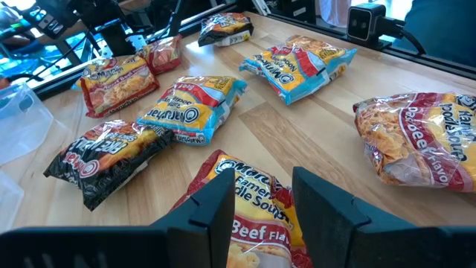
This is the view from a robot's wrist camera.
What's the sideways correction so the jaws line up with the red packet at [249, 216]?
left by 0.003 m
would 0.02 m of forward travel leave the gripper short of the red packet at [249, 216]
A) No
B) Yes
B)
